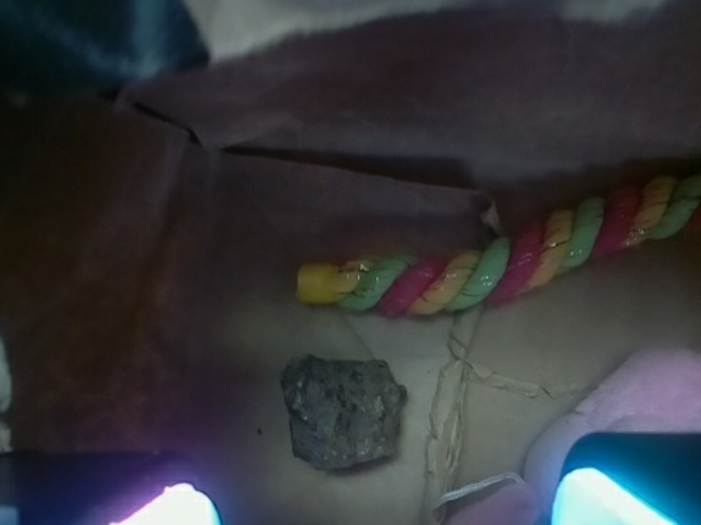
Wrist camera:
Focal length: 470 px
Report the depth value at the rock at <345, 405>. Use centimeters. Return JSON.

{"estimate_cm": 13.0}

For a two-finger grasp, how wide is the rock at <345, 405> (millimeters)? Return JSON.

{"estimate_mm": 32}

